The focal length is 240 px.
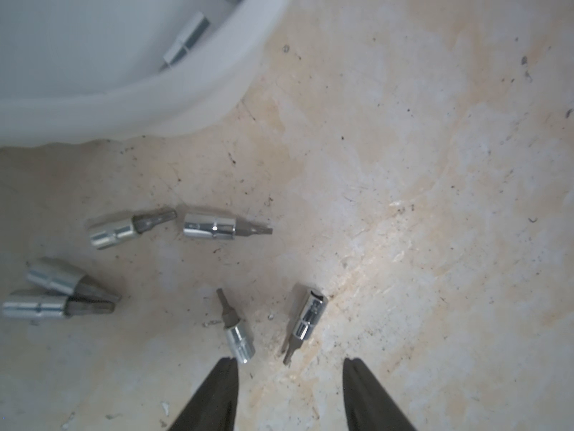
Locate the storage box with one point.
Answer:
(140, 112)

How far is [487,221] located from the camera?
0.128m

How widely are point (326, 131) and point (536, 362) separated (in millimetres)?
181

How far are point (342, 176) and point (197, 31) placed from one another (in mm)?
81

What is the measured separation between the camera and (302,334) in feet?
0.369

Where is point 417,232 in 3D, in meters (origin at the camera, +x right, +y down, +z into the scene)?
(0.066, 0.008, 0.124)

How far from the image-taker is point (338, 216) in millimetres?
116

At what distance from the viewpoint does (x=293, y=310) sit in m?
0.119

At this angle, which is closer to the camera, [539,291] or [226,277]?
[226,277]

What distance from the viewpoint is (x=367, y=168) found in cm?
11.5

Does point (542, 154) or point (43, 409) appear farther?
point (542, 154)

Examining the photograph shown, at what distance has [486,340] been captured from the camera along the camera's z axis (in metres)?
0.139

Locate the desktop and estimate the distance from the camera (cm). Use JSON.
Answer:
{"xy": [453, 187], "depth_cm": 12.3}

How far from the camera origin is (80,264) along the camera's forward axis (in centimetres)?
10.1

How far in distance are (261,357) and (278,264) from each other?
4.6cm

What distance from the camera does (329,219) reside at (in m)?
0.116

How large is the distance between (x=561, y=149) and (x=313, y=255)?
0.139 m

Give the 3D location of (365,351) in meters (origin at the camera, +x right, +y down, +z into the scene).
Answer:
(0.042, 0.068, 0.128)

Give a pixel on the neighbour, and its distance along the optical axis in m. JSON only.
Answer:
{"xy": [240, 336], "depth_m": 0.110}

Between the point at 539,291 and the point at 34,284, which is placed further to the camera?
the point at 539,291
